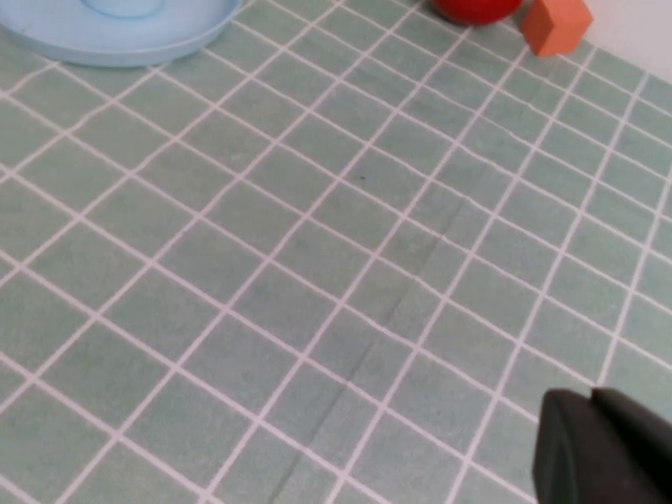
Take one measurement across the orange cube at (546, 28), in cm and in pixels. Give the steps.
True span ≈ 5.1 cm
Edge pixels: (520, 28), (588, 28)
Apparent span = 588 - 520 = 68 px
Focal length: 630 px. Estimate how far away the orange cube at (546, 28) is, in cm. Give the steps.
Distance = focal length * true span / apparent span = 630 * 5.1 / 68 = 47.2 cm
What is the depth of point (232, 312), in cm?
31.9
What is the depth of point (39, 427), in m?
0.270
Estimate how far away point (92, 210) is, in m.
0.336
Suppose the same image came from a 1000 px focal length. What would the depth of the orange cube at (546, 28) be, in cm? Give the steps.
Distance = focal length * true span / apparent span = 1000 * 5.1 / 68 = 75.0 cm
